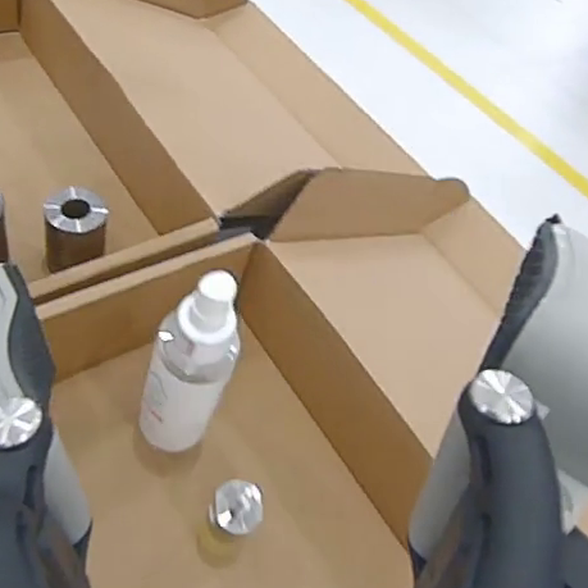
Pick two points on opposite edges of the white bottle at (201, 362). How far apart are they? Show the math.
Actual size ≈ 3.9 cm
Edge pixels: (154, 350), (234, 372)
Apparent size = sqrt((234 - 154)^2 + (372 - 350)^2) = 83 px
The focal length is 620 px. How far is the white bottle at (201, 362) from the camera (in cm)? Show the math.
Depth = focal length * actual size / apparent size = 620 * 3.9 / 83 = 29.1 cm
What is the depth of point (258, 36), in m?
0.654
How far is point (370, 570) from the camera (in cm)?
34.1
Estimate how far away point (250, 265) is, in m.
0.397
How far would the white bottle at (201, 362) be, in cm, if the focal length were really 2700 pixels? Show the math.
Depth = focal length * actual size / apparent size = 2700 * 3.9 / 83 = 126.9 cm
